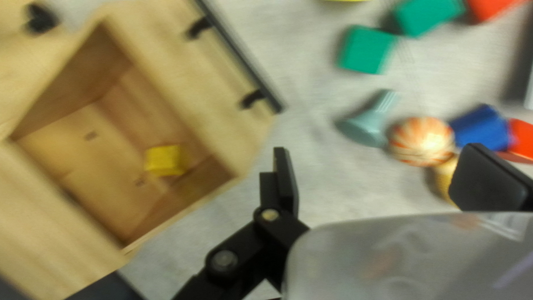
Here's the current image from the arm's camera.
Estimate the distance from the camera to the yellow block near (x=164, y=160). 14.5 in
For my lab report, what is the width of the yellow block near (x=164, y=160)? 2.1 in
